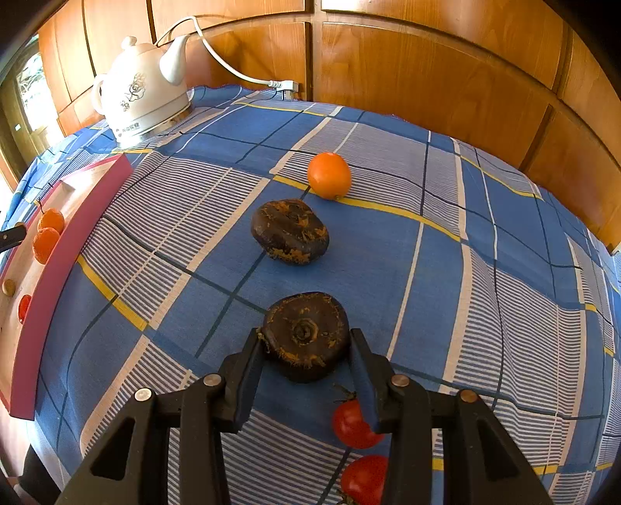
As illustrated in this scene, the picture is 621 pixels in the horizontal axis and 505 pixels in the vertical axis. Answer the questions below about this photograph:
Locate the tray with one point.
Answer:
[58, 268]

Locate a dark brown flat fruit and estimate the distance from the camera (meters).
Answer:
[306,334], 0.105 meters

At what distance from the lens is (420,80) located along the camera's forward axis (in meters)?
0.234

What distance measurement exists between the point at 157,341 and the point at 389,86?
0.413 m

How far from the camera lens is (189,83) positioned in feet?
1.162

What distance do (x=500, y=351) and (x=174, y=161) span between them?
0.340 m

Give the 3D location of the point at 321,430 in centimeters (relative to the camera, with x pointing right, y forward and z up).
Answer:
(0.8, 9.8, -7.8)

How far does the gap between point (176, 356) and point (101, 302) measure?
7.9 centimetres

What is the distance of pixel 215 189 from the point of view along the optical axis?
18.7cm

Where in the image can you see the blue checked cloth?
(485, 272)

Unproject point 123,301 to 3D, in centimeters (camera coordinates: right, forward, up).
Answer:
(-12.6, 12.9, -2.1)

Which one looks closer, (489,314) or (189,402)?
(189,402)

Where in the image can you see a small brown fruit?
[8, 286]

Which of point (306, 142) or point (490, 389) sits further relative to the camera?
point (306, 142)

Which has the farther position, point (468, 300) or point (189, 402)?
point (468, 300)

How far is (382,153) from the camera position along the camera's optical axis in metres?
0.219

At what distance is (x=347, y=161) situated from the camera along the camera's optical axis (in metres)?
0.208

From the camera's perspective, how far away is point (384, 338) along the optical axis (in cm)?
12.4

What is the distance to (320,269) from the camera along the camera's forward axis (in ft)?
0.482

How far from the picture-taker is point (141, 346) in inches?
4.52

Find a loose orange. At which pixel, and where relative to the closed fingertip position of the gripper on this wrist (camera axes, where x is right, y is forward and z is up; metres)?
(329, 175), offset (0.016, 0.035, 0.107)

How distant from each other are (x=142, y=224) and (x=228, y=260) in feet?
0.312
